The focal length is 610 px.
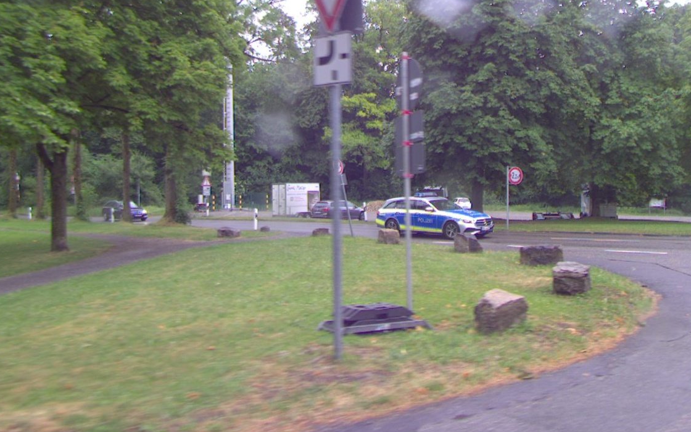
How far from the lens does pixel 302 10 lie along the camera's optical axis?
5.00 metres

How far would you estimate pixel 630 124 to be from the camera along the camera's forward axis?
29362 mm

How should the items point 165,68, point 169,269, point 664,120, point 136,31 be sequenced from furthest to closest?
point 664,120 > point 165,68 > point 136,31 > point 169,269

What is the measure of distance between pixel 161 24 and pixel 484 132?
15.5m

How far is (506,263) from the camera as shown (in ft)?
39.6

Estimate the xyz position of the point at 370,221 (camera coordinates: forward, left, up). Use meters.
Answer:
(24.77, -1.04, -0.20)

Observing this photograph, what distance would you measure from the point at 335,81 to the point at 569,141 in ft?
100

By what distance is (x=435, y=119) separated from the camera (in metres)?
29.1

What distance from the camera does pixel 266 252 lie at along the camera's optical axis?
15.7m

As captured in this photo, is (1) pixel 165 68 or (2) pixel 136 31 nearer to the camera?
(2) pixel 136 31

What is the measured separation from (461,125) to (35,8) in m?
18.3

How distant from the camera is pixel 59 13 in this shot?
50.2ft

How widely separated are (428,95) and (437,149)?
8.81 feet

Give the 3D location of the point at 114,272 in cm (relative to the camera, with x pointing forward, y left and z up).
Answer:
(1260, 471, -110)

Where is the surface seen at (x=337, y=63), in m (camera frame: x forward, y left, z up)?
(4.96, 0.06, 1.22)

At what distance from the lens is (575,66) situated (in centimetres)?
3089

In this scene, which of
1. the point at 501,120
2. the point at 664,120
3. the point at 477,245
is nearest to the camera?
the point at 477,245

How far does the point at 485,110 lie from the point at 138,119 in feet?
51.4

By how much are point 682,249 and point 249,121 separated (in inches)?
2547

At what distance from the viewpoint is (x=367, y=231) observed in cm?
2184

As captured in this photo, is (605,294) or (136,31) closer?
(605,294)

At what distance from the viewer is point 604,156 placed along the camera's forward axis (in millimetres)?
31355

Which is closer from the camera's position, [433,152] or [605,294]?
[605,294]
